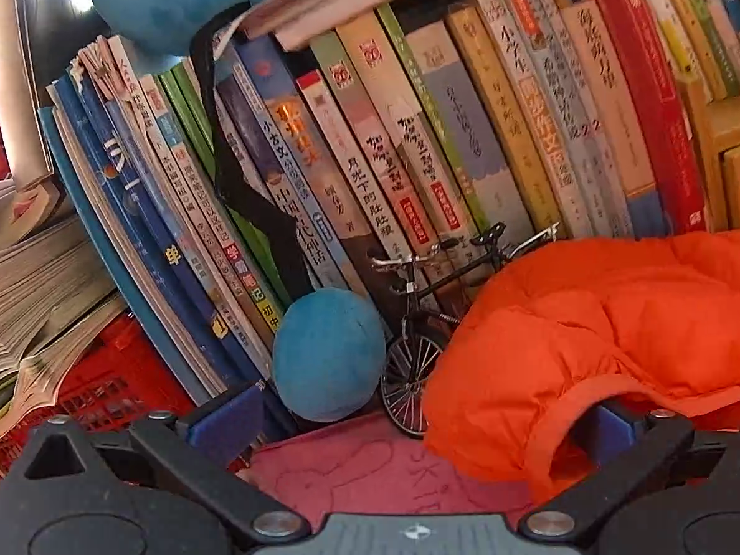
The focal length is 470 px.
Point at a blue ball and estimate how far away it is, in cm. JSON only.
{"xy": [329, 351], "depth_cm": 24.3}
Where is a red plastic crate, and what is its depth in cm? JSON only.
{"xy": [118, 382], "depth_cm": 26.0}
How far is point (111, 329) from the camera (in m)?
0.244
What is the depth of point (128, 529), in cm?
5.1
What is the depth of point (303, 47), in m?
0.236
